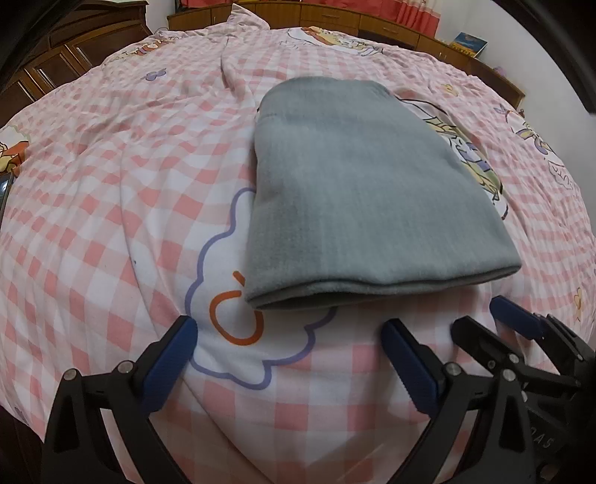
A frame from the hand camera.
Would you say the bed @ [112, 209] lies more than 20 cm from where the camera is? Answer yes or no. No.
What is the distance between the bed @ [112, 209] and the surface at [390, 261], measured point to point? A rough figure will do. 17 cm.
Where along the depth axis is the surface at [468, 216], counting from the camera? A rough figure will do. 10 cm.
